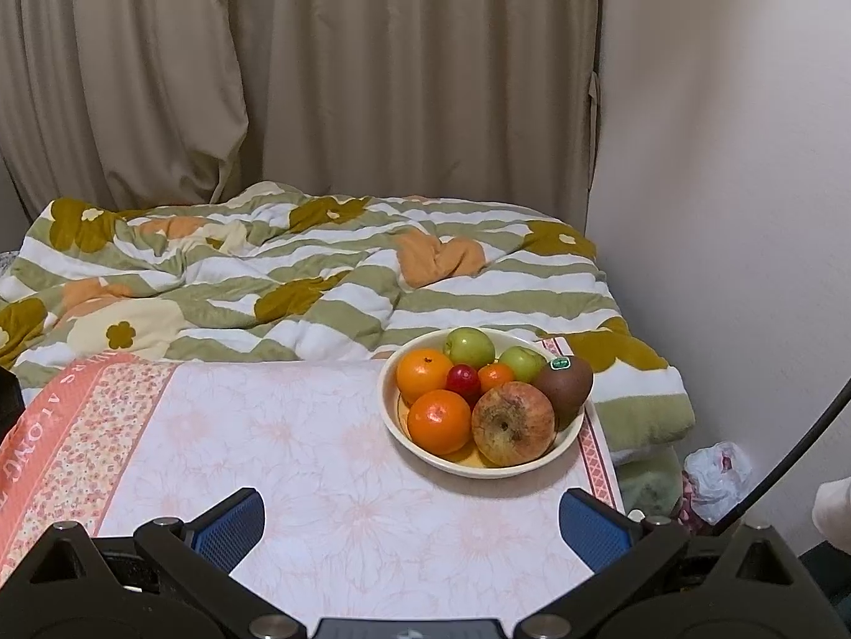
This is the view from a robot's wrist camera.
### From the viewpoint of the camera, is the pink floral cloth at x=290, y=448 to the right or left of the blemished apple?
Left

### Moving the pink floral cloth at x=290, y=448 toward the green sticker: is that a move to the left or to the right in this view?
Right

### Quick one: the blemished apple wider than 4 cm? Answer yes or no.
Yes

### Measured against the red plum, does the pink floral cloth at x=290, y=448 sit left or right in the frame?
Left

